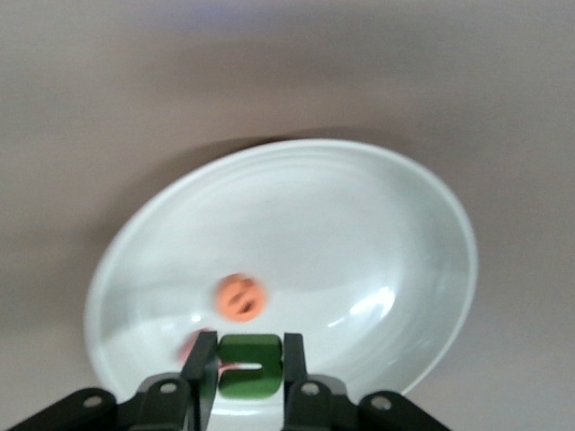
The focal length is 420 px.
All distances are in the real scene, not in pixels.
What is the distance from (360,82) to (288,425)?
5.78 inches

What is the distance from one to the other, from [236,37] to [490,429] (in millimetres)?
363

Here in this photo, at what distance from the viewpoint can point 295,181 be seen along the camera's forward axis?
0.647ft

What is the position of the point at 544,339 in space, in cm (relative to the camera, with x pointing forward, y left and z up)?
(30.8, -18.8, -9.1)

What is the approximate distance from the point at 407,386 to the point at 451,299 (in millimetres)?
66

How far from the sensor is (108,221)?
0.20 metres

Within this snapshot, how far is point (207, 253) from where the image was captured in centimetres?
21.0

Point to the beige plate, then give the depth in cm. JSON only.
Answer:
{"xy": [405, 227], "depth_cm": 22.4}

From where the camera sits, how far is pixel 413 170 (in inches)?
7.57

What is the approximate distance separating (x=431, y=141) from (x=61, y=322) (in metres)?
0.21

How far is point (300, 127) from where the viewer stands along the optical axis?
19.5 centimetres

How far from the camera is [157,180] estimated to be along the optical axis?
7.55 inches

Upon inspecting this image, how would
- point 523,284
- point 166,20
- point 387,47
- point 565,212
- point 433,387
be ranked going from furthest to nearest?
point 433,387, point 523,284, point 565,212, point 387,47, point 166,20

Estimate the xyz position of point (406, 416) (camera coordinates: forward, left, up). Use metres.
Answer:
(0.105, -0.030, -0.051)

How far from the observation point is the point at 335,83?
188 mm

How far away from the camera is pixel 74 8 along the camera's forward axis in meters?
0.15

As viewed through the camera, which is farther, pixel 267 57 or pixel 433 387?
pixel 433 387

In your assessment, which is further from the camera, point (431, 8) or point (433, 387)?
point (433, 387)
